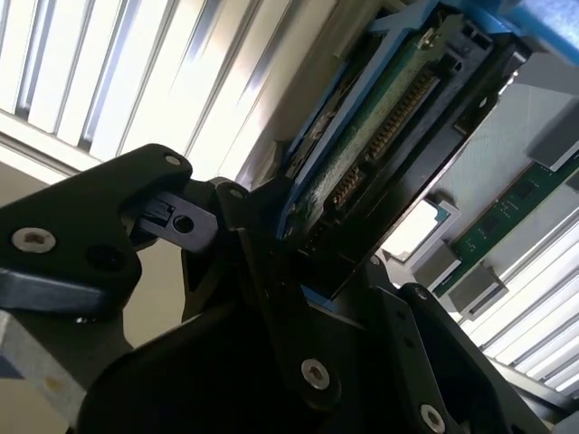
Pixel 114,325 is less than 0.11 m from camera, true?
(a) Yes
(b) No
(a)
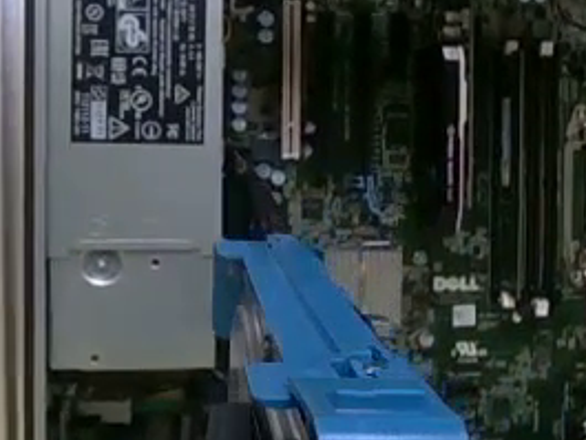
Pixel 153,379 is less than 0.27 m from camera, true?
(a) Yes
(b) No
(b)
